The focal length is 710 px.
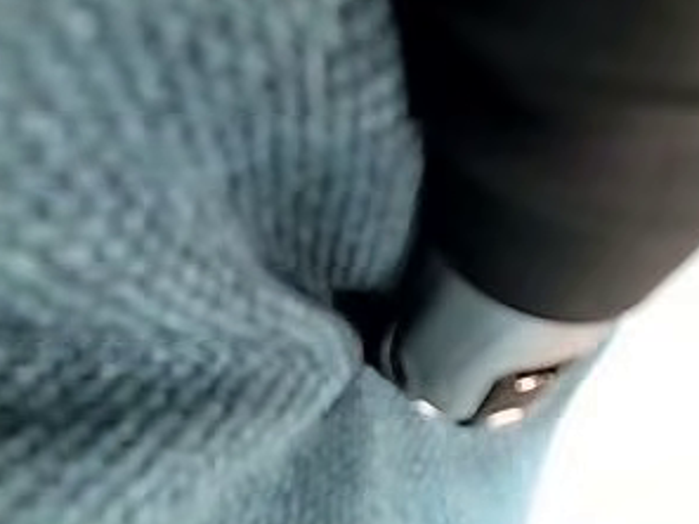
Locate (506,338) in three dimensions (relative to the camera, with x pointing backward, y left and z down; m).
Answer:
(-0.089, -0.019, 0.009)

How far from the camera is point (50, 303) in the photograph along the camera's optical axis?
0.059 metres

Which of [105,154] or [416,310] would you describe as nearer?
[105,154]

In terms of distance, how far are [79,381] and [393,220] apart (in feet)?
0.124

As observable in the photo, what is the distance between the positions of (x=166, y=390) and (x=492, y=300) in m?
0.039

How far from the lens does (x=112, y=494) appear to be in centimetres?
6.2

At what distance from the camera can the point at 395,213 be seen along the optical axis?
0.265ft

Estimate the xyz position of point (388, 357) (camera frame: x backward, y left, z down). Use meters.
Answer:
(-0.102, -0.005, 0.013)

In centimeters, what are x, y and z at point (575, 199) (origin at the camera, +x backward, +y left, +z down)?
(-7.0, -2.2, -0.6)

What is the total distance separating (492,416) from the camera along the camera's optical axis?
0.103 meters

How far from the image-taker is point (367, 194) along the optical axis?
0.077m

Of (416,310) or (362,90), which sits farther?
(416,310)

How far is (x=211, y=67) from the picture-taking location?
2.41 inches

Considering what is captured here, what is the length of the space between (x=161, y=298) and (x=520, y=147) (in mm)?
37

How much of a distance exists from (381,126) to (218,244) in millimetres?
20

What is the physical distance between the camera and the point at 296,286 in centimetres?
8.0

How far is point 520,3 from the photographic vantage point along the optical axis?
0.061 metres

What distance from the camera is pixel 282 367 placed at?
7.8cm
